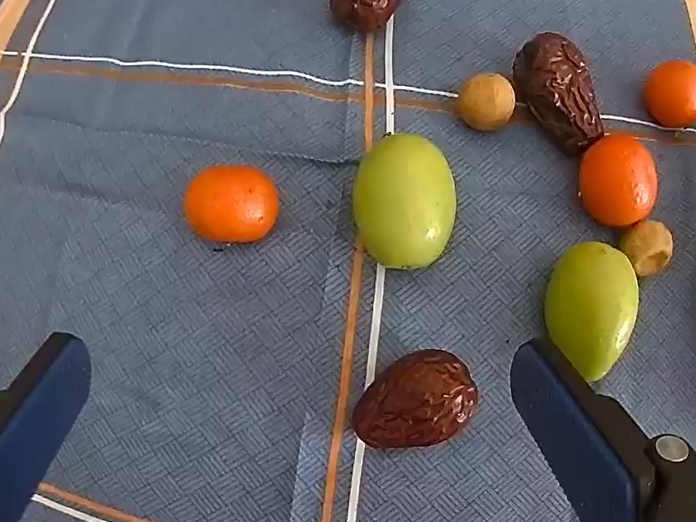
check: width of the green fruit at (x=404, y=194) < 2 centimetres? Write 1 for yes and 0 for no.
0
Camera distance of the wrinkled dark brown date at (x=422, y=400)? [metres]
Maybe 0.156 metres.
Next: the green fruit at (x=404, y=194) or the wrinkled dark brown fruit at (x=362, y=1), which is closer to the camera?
The green fruit is nearer.
